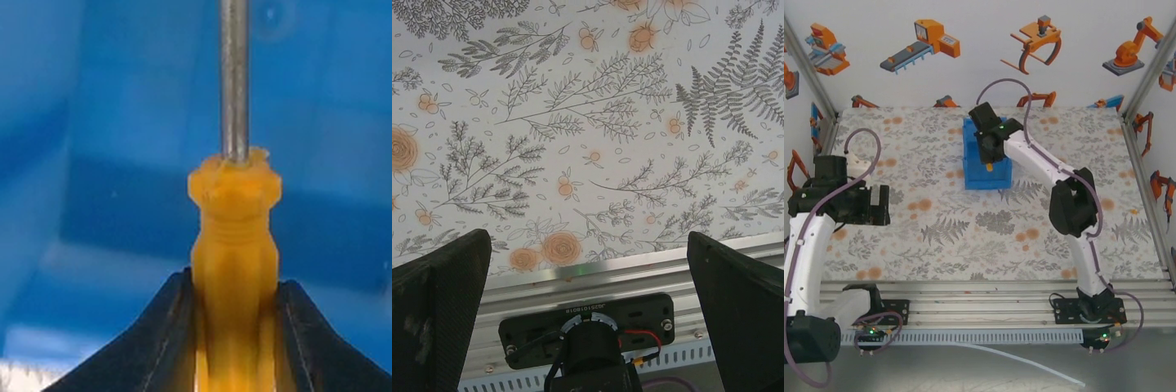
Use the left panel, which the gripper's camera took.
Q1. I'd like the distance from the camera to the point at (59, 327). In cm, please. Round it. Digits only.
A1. 20

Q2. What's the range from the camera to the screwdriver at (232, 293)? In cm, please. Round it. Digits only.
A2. 13

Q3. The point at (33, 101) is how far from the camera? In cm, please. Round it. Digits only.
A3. 20

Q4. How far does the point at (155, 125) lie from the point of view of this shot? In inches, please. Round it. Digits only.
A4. 9

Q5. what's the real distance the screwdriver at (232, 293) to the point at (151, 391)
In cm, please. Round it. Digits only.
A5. 5

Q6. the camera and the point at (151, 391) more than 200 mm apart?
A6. No.

